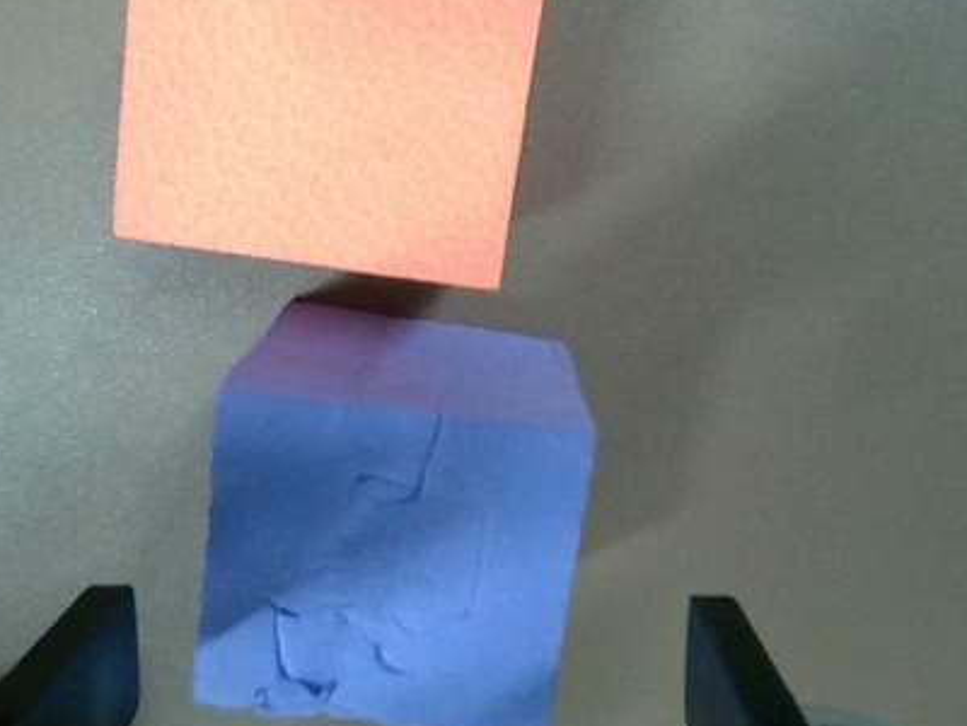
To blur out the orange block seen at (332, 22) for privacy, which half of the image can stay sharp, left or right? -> right
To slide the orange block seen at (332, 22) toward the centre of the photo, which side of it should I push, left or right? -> left
